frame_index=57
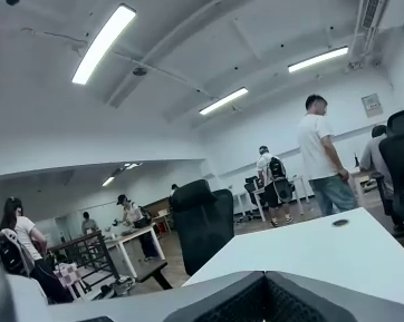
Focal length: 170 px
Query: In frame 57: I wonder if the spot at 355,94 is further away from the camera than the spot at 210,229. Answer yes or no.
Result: yes
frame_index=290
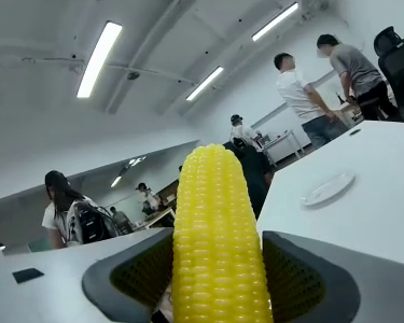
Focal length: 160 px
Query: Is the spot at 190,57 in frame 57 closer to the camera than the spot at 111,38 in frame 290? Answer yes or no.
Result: no
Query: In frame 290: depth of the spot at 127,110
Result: about 14.0 feet
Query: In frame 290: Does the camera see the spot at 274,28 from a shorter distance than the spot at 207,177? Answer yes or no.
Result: no
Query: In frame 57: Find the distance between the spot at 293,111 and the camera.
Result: about 13.2 feet
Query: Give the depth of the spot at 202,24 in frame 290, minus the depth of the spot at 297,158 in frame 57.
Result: -4.0 feet
